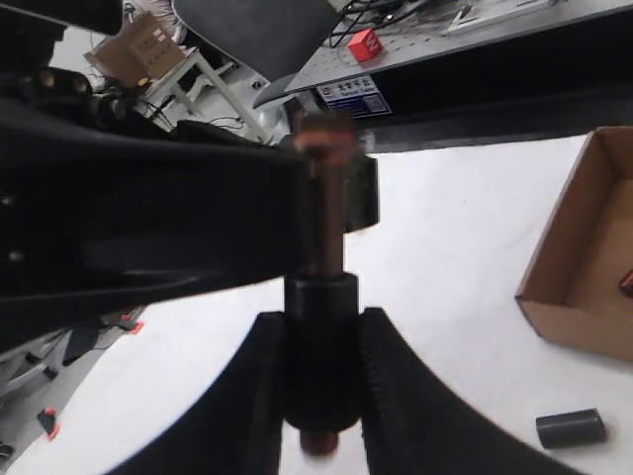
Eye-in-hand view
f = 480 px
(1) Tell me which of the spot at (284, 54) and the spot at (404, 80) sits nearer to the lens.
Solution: The spot at (404, 80) sits closer.
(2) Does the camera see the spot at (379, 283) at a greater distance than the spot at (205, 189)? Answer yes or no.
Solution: Yes.
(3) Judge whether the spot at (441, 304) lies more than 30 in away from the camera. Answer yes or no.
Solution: No.
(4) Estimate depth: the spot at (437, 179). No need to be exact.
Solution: It's about 21 in away.
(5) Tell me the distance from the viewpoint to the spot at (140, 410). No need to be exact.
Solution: Around 19 in.
